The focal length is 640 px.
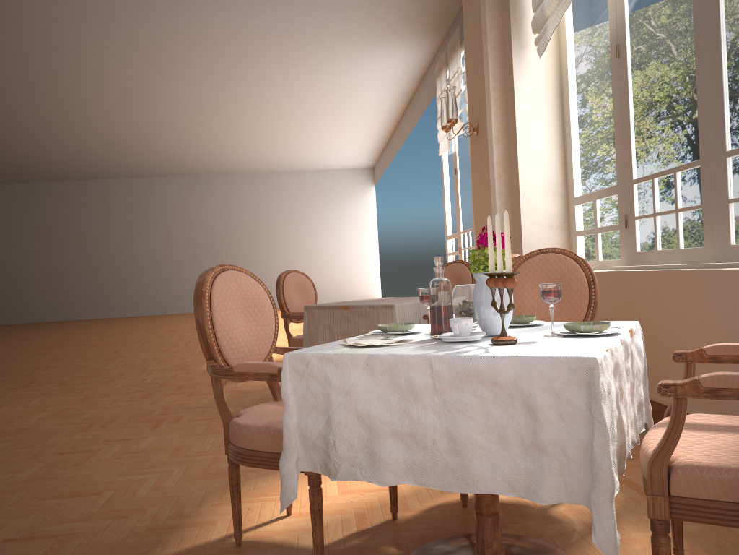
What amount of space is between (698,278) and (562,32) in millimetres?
2435

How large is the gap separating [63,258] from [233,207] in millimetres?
5056

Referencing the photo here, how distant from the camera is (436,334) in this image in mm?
1739

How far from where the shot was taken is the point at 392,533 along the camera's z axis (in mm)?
2131

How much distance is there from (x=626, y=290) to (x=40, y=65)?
28.2 ft

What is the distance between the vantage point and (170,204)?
61.1 ft

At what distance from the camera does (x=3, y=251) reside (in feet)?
59.9

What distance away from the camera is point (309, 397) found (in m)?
1.61

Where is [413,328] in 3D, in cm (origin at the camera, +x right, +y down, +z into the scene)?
(14, 14, 204)

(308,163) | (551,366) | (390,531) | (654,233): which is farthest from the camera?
(308,163)

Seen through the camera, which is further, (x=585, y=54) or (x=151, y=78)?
(x=151, y=78)

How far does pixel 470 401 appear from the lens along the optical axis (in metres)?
1.40

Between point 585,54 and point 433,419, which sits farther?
point 585,54

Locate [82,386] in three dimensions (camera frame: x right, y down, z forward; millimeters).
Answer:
(-2570, 910, 5733)

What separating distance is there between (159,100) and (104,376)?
6169 millimetres

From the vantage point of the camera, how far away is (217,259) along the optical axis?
18.8 metres

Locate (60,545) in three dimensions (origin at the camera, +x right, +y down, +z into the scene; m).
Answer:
(-1.06, 0.89, 2.19)

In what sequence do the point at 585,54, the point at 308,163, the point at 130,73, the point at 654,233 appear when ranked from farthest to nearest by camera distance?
the point at 308,163 → the point at 130,73 → the point at 585,54 → the point at 654,233

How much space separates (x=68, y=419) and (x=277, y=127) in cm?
994

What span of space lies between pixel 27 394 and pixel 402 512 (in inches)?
174

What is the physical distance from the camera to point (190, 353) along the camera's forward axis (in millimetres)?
7924

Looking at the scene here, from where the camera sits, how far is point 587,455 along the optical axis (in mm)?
1290

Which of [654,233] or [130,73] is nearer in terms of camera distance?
[654,233]
